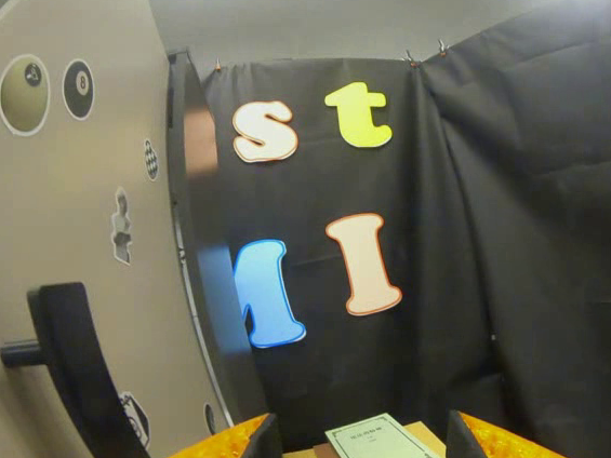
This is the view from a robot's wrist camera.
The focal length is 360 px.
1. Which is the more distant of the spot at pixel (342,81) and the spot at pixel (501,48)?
The spot at pixel (342,81).
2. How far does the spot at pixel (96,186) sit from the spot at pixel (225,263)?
About 42.2 cm.
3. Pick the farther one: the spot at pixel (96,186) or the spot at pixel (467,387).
The spot at pixel (467,387).
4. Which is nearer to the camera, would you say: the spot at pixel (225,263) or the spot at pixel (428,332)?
The spot at pixel (225,263).
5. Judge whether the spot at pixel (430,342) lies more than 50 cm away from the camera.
Yep.
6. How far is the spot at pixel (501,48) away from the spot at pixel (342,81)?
About 54.4 cm.
